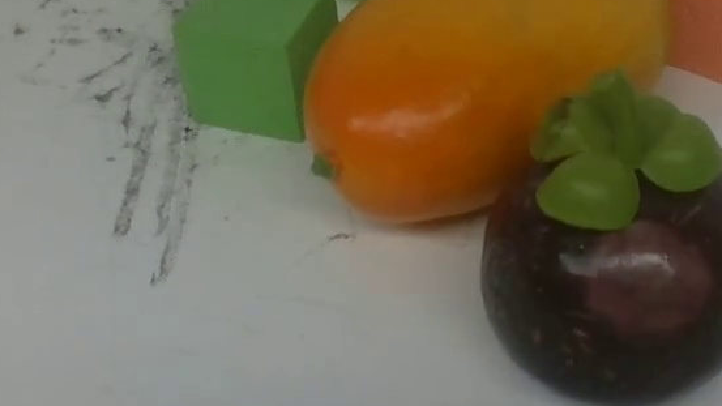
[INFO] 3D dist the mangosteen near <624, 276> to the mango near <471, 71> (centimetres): 7.1
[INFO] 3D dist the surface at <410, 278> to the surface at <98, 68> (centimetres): 13.8
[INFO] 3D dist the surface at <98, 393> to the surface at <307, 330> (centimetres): 5.0
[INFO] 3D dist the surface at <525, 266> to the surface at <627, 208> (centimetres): 2.6
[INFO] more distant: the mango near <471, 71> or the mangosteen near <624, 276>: mango
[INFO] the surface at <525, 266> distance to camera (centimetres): 24.6
